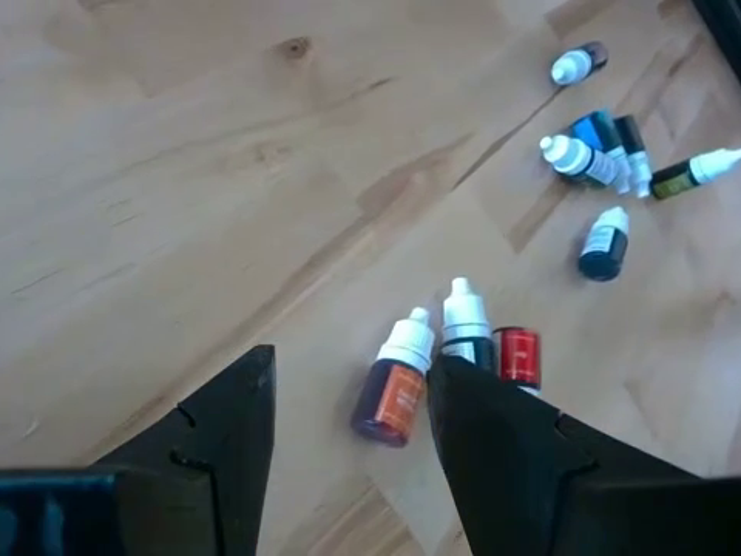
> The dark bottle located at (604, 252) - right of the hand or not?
Yes
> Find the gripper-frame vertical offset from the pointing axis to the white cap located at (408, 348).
Down by 2.6 centimeters
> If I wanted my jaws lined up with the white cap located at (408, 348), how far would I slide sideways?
Right by 2.4 centimeters
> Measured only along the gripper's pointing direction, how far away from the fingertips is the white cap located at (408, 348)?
~6.3 centimeters
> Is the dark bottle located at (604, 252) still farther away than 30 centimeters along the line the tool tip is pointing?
No
